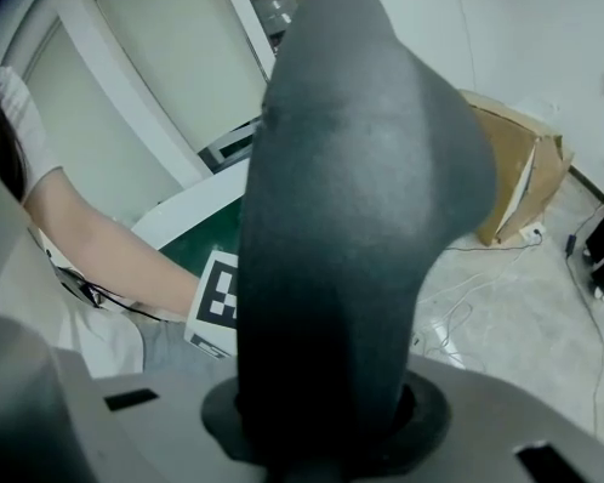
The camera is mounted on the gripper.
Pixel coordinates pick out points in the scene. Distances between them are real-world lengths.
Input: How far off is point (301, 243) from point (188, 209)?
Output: 58.9 inches.
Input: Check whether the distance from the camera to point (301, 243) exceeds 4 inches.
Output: No.
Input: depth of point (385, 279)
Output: 1.8 inches.
